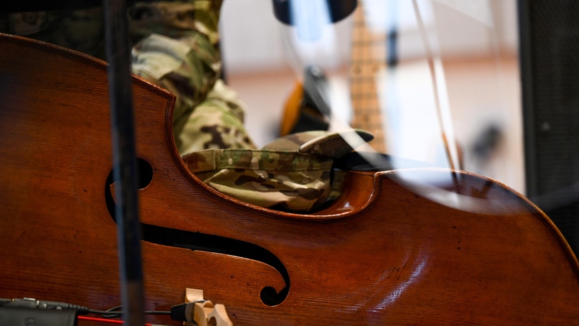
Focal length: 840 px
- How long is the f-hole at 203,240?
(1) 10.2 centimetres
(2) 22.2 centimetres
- (2) 22.2 centimetres
